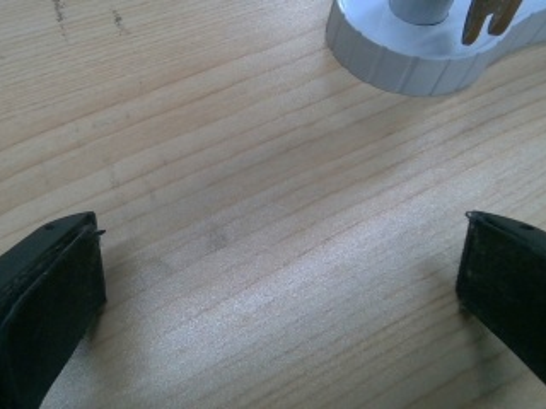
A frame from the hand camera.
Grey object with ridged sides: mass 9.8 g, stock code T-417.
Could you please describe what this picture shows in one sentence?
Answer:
A pale wooden surface is seen from close above, with two dark gripper fingers at the lower left and right edges and part of a grey object with ridged sides at the top right.
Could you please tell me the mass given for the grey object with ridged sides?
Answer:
The mass given for the grey object is 9.8 g.
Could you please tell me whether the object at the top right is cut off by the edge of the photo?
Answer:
Yes, it is.
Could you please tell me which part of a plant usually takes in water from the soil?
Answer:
The roots.
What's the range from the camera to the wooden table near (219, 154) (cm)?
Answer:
11.4 centimeters
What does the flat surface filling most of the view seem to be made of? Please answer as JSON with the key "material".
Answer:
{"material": "wood"}
